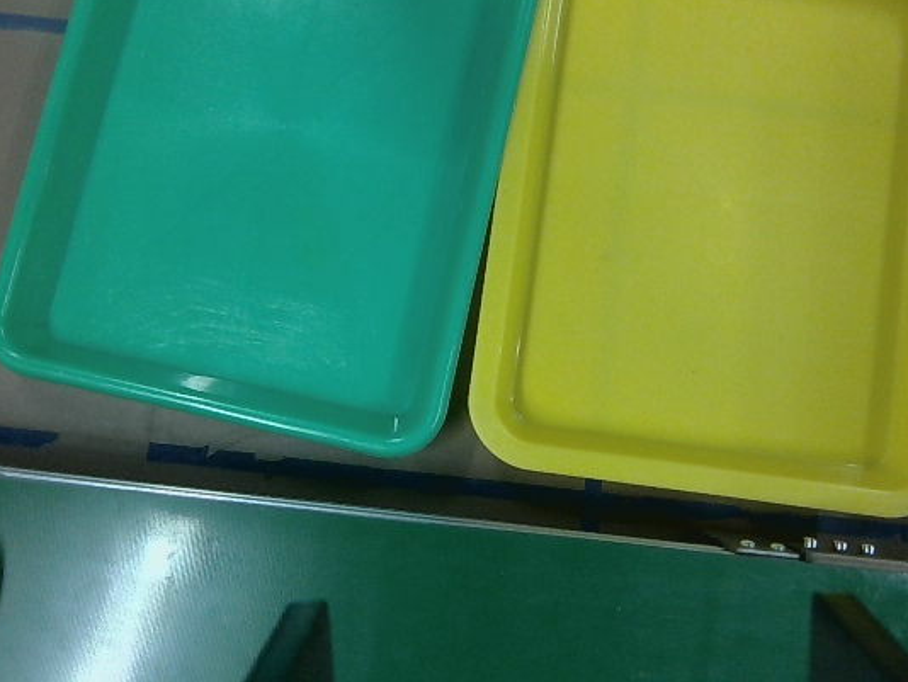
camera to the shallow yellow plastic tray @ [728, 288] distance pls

Approximately 45.0 cm.

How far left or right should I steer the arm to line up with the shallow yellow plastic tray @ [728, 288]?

About 11.3 cm to the right.

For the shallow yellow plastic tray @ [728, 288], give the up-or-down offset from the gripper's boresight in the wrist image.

Offset is 4.9 cm up.

